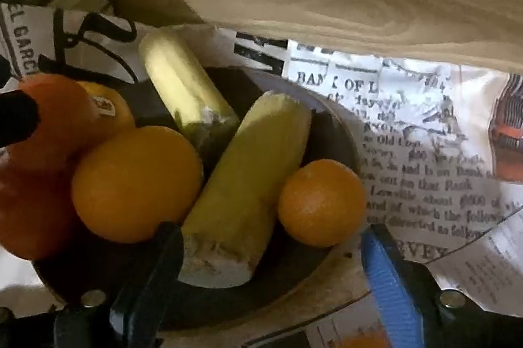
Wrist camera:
After turning the printed photo 180 degrees, which side of the orange at x=322, y=200 is the red tomato at x=30, y=210 on, left or right? Answer in JSON.
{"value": "right"}
Camera's view: is leftward or rightward the way to push the orange at x=322, y=200 so it ends up touching the red tomato at x=30, y=210? Answer in JSON.
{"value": "leftward"}
